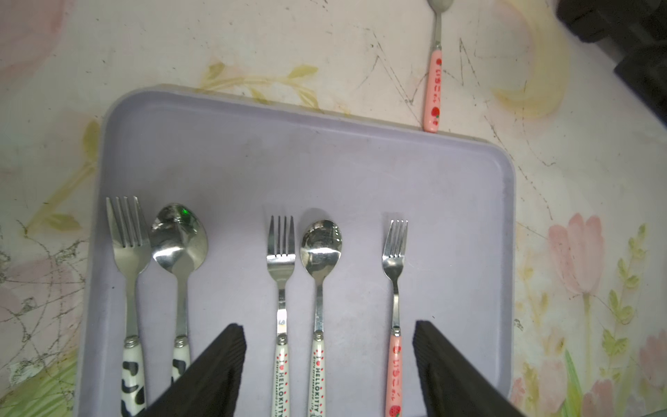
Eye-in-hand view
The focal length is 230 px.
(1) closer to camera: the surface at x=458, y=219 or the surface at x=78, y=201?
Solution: The surface at x=78, y=201
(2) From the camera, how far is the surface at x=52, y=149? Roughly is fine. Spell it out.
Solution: Seventeen centimetres
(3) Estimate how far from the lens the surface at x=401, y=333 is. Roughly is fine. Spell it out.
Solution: Twenty-three centimetres
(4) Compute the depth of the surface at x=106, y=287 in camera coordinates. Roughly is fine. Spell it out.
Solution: Seventeen centimetres
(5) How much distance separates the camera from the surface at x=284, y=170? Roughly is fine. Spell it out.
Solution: Twenty-one centimetres
